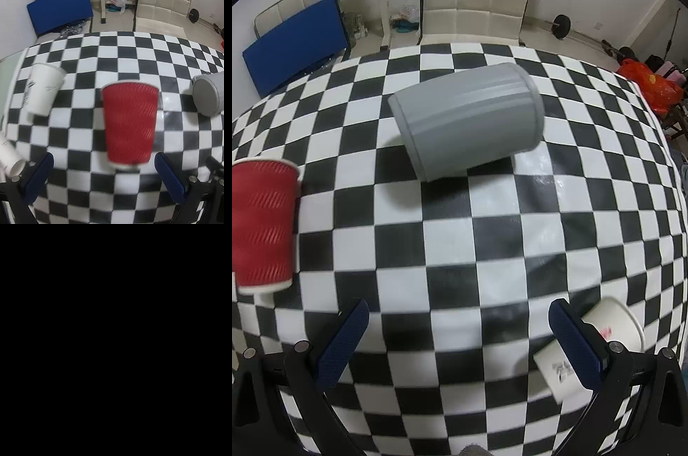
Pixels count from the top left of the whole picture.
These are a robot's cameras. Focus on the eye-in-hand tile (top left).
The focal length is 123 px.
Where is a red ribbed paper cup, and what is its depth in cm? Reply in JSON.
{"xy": [129, 124], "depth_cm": 15.0}
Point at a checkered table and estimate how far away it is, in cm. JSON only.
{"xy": [82, 191], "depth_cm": 19.8}
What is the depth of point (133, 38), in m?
0.26
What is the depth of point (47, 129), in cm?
22.9
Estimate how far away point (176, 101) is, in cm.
22.0
